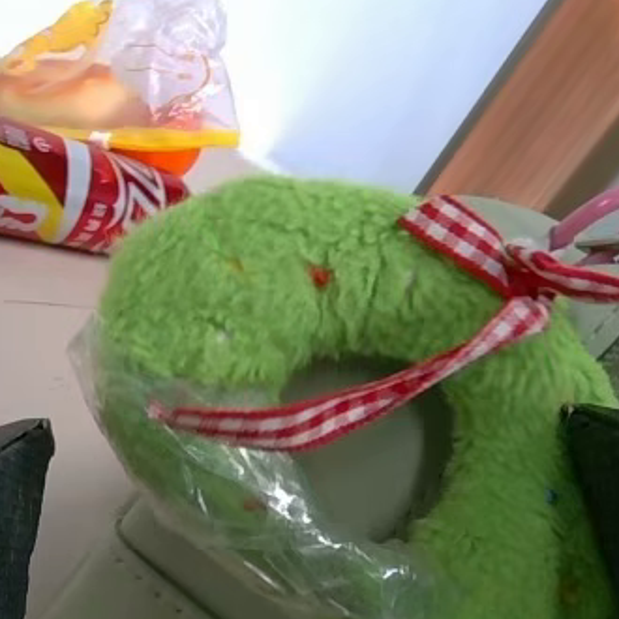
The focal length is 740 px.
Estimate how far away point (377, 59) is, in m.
0.954
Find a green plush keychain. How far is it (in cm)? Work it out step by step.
Location: (263, 278)
Edges: (92, 388), (565, 457)
Apparent span = √((565 − 92)² + (457 − 388)²) = 478 px
True span ≈ 6.4 cm
Distance from the camera = focal length × true span / apparent span = 740 × 6.4 / 478 = 9.9 cm
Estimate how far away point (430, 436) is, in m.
0.104
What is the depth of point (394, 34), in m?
0.941
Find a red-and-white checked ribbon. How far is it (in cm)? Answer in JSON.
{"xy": [526, 276], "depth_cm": 9.5}
